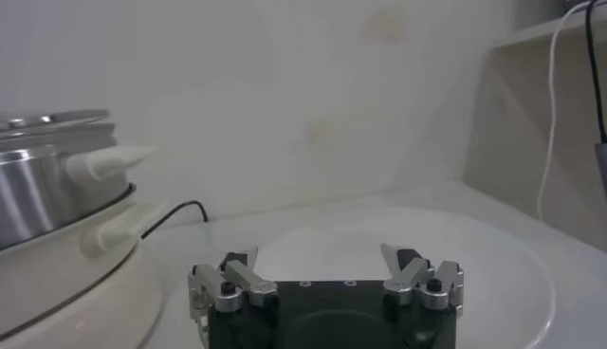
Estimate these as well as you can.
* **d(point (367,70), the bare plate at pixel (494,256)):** 15.3 in
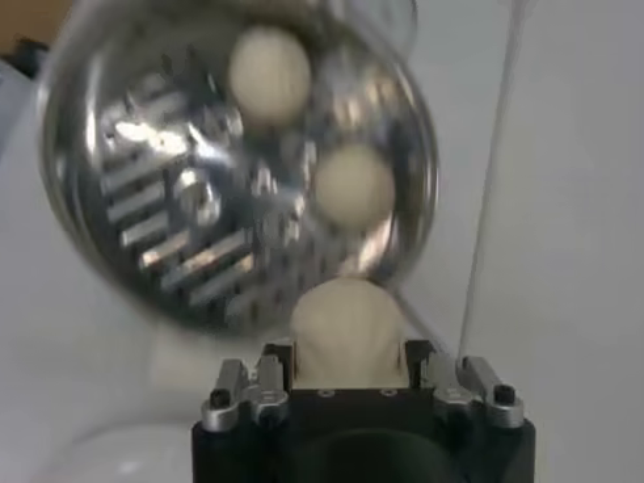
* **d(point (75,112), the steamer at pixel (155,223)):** 4.0 in
